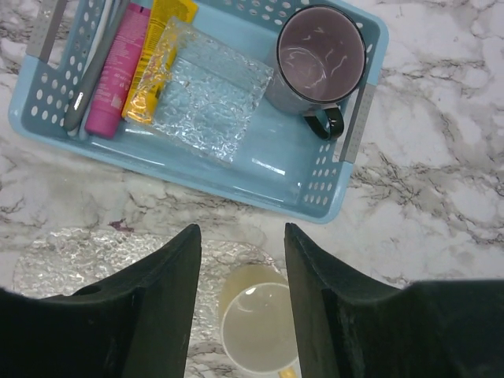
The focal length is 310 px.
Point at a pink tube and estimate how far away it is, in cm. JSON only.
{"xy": [118, 72], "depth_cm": 31.3}
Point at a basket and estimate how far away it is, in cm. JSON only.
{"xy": [282, 171], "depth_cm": 37.0}
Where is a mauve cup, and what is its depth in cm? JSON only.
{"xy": [317, 58], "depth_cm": 34.6}
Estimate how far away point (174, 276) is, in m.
0.098
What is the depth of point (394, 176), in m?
0.397
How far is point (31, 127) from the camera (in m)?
0.258
